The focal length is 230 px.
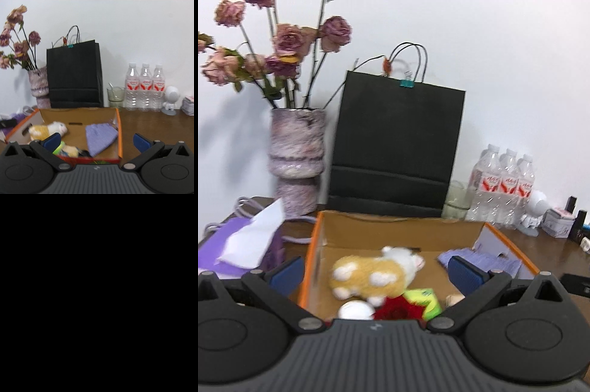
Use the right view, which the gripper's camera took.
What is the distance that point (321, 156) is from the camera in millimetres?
472

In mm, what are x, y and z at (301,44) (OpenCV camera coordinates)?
(-145, -250, 282)

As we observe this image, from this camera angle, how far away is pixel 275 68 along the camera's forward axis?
0.295 meters

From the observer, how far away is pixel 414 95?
1.401ft

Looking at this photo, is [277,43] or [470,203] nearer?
[277,43]

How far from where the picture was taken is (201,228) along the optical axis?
0.585 metres

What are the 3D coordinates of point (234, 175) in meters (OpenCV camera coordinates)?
(-0.470, -0.063, 0.542)

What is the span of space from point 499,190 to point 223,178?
80.1 centimetres

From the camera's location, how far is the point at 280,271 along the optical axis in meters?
0.103

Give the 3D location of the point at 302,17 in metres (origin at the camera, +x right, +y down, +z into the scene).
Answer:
(-0.224, -0.469, 0.410)

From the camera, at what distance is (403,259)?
1.010 feet

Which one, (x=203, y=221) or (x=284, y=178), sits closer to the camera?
(x=284, y=178)

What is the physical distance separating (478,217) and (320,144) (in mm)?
455

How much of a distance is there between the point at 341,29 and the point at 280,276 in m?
0.390

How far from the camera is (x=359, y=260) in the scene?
0.283 meters

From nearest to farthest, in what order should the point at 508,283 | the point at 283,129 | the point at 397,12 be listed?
1. the point at 508,283
2. the point at 283,129
3. the point at 397,12

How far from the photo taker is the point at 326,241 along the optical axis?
386mm

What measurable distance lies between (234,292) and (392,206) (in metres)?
0.419

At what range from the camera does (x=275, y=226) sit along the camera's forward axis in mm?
252

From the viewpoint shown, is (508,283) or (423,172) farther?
(423,172)

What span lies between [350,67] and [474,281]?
53.5 centimetres

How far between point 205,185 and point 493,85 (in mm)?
918

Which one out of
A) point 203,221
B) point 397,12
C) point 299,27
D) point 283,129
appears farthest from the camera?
point 203,221
